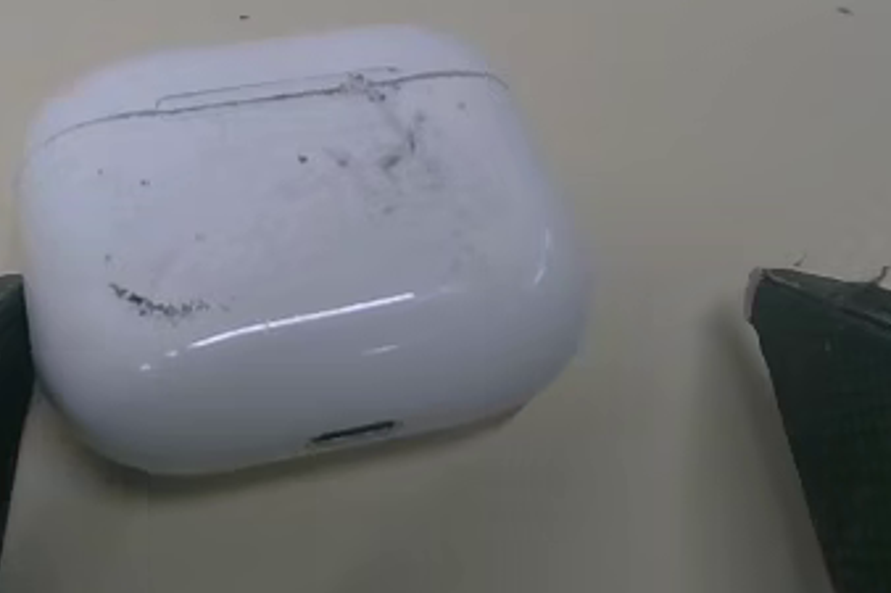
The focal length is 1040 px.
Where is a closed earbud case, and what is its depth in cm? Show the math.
Pixel: (296, 238)
Edges: (28, 290), (561, 201)
Span in pixels = sqrt((561 - 28)^2 + (290 - 201)^2) = 540 px
Physical span ≈ 4.8 cm
Distance from the camera = focal length * physical span / span in pixels = 1040 * 4.8 / 540 = 9.2 cm
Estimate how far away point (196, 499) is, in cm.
9.6
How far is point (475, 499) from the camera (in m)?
0.097
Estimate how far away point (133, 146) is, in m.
0.093
